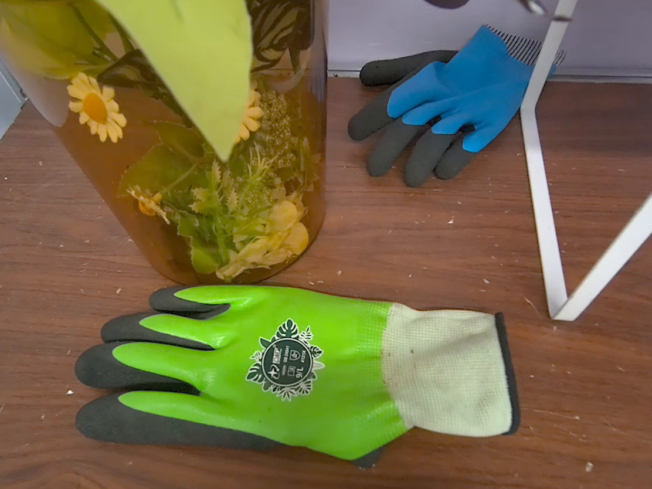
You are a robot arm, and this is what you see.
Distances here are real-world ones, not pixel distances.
Compute the norm of the vector from point (277,363) to point (492,476). Tell me briefly.
Answer: The Euclidean distance from point (277,363) to point (492,476) measures 12.5 cm.
Compute the norm of the vector from point (143,484) to point (451,46). Tell me briefly.
Answer: The Euclidean distance from point (143,484) to point (451,46) measures 42.7 cm.
Compute the norm of the vector from point (281,80) to point (133,36). Tell me briefly.
Answer: The Euclidean distance from point (281,80) to point (133,36) measures 12.6 cm.
Please report the distance between the lens and point (492,476). Tell me briefly.
Answer: The photo places point (492,476) at a depth of 19.2 cm.
Please determine whether point (451,46) is closer to the camera than point (281,80).
Answer: no
Work out how far point (583,150) is from the camera's viewpoint. Tell me briefly.
Answer: The range from the camera to point (583,150) is 33.3 cm.
Please tell me whether point (133,36) or point (143,484) is farther from the camera. Answer in a sentence.
Answer: Depth comparison of point (133,36) and point (143,484): the farther is point (143,484).
